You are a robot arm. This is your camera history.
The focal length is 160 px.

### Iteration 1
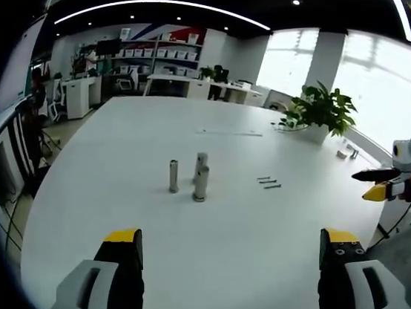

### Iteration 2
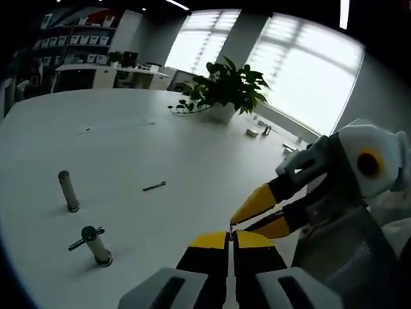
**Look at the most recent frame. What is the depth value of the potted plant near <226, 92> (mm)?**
765 millimetres

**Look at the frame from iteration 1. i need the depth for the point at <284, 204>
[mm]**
291 millimetres

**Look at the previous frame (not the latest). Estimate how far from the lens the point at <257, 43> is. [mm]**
3829 millimetres

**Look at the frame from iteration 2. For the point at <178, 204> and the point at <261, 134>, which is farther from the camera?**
the point at <261, 134>

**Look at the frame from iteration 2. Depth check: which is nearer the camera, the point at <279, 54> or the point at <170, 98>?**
the point at <170, 98>

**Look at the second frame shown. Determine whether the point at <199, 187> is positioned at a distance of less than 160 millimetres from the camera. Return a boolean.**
false

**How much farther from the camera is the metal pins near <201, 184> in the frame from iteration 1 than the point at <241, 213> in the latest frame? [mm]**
128 millimetres

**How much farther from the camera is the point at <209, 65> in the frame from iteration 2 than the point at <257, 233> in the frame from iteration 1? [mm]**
557 millimetres

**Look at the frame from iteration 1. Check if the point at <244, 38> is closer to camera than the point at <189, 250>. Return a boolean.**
false

